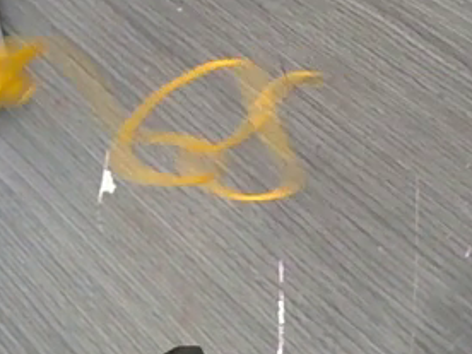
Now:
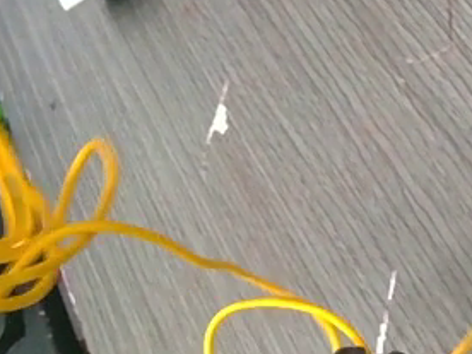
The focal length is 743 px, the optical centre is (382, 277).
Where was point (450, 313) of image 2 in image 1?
[328, 276]
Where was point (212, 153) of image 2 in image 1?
[105, 209]
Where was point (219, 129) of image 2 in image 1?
[108, 189]
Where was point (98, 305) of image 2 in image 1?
out of view
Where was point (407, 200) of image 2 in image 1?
[280, 207]
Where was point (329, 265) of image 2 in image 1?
[227, 270]
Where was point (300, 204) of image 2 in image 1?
[192, 230]
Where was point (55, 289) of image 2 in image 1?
out of view
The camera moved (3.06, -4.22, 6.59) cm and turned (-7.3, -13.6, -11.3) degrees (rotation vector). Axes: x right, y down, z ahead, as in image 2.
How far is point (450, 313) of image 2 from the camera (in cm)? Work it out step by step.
In image 1: (328, 276)
Lens distortion: small
Corrected for the turn = (328, 276) rotated by (7.3, 13.6, 11.3) degrees = (516, 187)
Parallax in y = 187 − 313 = -126 px
Pixels from centre = 187 − 277 = -90 px
Depth = (focal length × move down − pixels from centre × move ahead) / parallax = (743 × (-4.22) − (-90) × 6.59) / (-126) = (-3135.46 − (-593.1)) / (-126) = -2542.36 / (-126) = 20.2 cm
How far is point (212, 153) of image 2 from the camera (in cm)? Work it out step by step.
In image 1: (105, 209)
Lens distortion: small
Corrected for the turn = (105, 209) rotated by (7.3, 13.6, 11.3) degrees = (315, 84)
Parallax in x = 315 − 212 = 103 px
Pixels from centre = 315 − 382 = -67 px
Depth = (focal length × move right − pixels from centre × move ahead) / parallax = (743 × 3.06 − (-67) × 6.59) / 103 = (2273.58 − (-441.53)) / 103 = 2715.11 / 103 = 26.4 cm
